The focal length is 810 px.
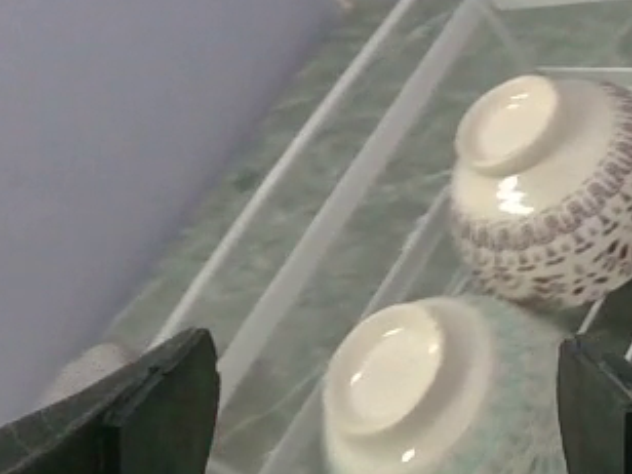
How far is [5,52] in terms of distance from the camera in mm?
661

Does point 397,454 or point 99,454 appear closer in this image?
point 99,454

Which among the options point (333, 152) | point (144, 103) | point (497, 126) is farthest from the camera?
point (144, 103)

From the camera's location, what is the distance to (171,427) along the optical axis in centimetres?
12.3

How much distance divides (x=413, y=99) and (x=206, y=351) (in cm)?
26.5

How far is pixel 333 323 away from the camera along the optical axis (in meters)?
0.50

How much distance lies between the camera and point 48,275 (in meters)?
0.71

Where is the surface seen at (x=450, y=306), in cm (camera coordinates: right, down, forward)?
(5.0, 2.6, 29.8)

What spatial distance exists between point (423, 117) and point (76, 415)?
1.604 feet

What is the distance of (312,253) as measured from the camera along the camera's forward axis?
0.37m

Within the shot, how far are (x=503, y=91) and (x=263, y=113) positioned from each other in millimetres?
464

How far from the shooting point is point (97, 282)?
73.2 centimetres

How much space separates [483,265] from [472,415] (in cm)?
9.1

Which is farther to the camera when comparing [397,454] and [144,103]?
[144,103]

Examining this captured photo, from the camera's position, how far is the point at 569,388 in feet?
0.43

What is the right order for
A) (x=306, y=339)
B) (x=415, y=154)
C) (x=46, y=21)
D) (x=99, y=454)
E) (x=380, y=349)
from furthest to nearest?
(x=46, y=21) → (x=415, y=154) → (x=306, y=339) → (x=380, y=349) → (x=99, y=454)

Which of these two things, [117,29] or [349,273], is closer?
[349,273]

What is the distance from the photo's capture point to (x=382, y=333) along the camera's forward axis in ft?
0.99

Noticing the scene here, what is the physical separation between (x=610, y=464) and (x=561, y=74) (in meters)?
0.42

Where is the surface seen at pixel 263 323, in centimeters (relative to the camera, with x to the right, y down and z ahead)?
(-2.2, 3.8, 36.1)

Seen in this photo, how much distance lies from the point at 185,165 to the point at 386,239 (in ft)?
0.97

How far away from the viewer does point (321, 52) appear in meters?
0.75

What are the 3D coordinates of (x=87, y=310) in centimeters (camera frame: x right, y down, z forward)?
(-19.7, 6.5, 73.2)
